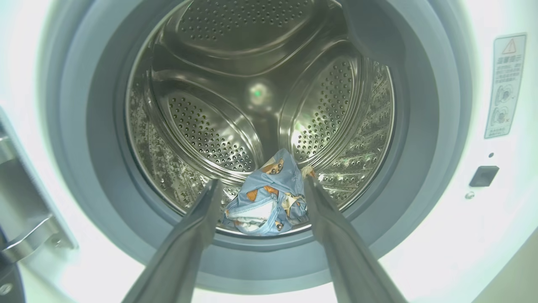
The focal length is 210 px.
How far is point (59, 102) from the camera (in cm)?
12.4
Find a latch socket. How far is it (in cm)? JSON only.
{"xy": [483, 176], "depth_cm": 18.7}
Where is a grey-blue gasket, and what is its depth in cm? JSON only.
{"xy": [84, 168], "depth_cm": 14.8}
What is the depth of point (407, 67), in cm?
16.1
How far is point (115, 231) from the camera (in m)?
0.179
